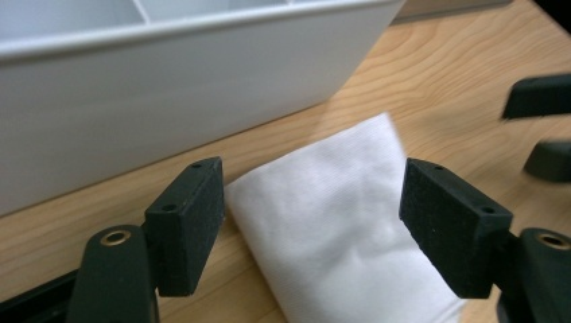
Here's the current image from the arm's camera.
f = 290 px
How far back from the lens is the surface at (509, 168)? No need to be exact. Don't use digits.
Thirty-one centimetres.
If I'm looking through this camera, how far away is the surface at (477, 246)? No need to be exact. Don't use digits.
Seven centimetres.
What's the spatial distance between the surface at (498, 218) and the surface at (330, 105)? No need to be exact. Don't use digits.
Twenty-one centimetres.
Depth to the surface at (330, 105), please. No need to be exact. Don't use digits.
Twenty-seven centimetres.
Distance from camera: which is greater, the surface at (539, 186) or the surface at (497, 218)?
The surface at (539, 186).
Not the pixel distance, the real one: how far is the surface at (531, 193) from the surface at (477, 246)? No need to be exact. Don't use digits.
Thirty-one centimetres.
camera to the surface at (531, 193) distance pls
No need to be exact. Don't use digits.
Thirty centimetres.
